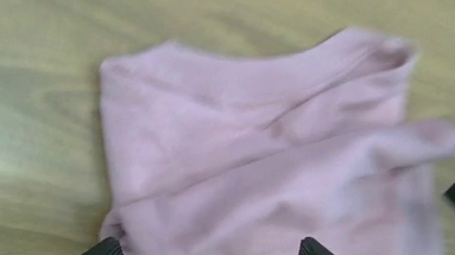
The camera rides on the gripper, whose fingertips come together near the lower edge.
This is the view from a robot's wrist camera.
Question: Sideways adjustment for the pink cloth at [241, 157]?
Answer: Roughly 0.014 meters to the right.

